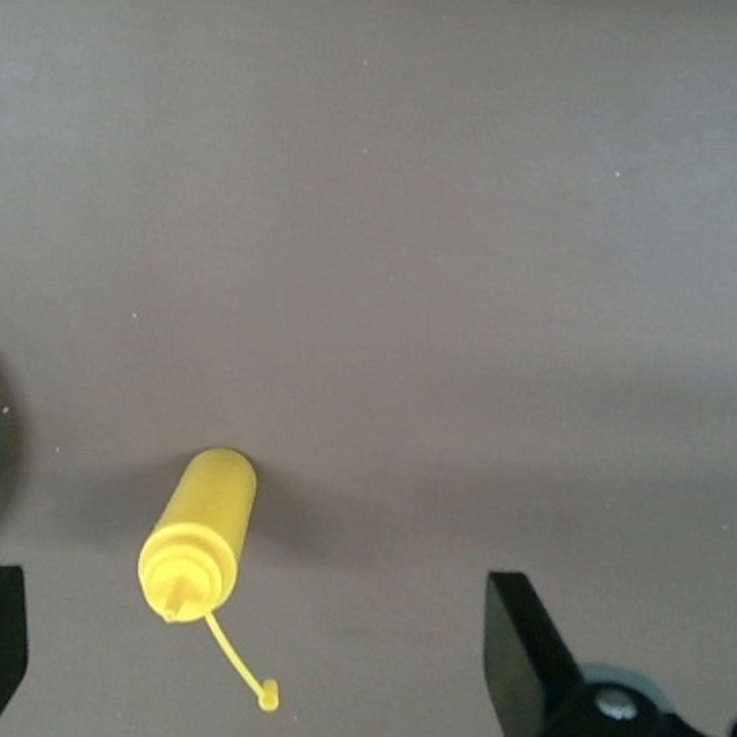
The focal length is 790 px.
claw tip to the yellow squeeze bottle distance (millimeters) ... 215
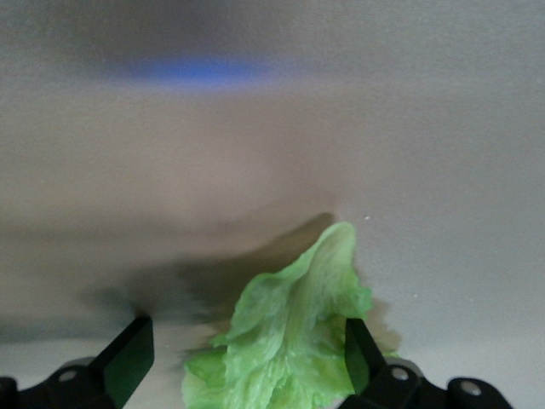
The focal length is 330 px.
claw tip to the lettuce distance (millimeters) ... 22
